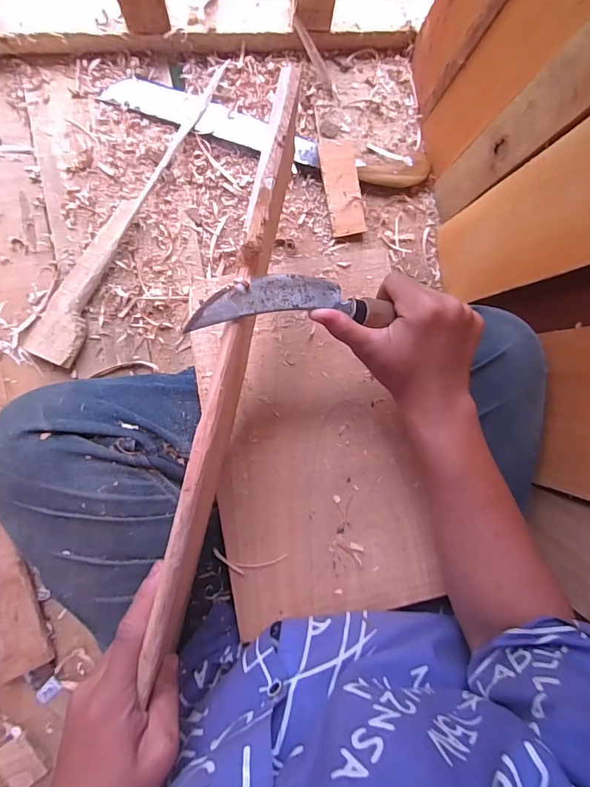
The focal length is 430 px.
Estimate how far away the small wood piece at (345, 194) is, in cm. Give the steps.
Edge pixels: (333, 139), (350, 238)
True size ≈ 13.6 cm
Apparent size = sqrt((350 - 333)^2 + (238 - 139)^2) = 100 px
Distance from the camera = focal length * true size / apparent size = 430 * 13.6 / 100 = 58.5 cm
